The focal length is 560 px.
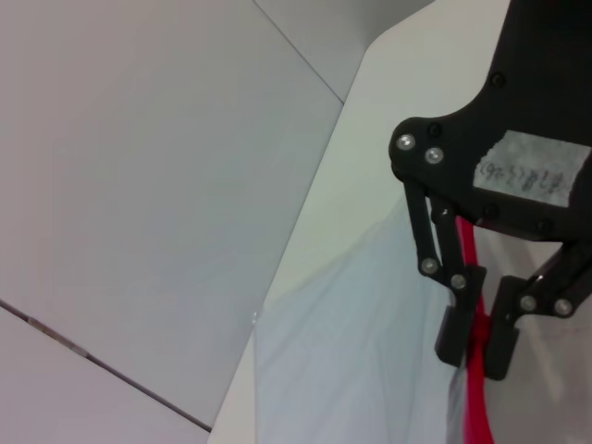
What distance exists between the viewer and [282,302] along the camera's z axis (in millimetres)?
459

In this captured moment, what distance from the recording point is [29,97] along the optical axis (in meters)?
0.377

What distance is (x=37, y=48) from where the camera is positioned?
0.387 m

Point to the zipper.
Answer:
[476,407]

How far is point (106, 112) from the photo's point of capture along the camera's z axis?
41.5cm

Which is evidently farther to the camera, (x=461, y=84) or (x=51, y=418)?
(x=461, y=84)

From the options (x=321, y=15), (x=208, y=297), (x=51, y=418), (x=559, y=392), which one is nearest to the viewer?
(x=559, y=392)

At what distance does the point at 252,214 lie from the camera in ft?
1.630

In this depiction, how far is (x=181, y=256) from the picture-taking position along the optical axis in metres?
0.437

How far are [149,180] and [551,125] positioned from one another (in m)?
0.331

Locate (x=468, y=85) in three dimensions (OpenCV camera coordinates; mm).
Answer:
(145, -113, 461)

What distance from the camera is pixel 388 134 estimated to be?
1.686ft

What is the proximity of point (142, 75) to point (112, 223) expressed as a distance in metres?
0.124

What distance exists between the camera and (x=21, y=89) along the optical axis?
375 millimetres

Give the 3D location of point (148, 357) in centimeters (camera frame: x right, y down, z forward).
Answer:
(-10.0, 9.5, 40.2)

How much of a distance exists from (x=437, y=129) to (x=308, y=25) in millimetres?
478

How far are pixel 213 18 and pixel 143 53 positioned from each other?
9.0 centimetres

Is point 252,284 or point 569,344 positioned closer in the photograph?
point 569,344
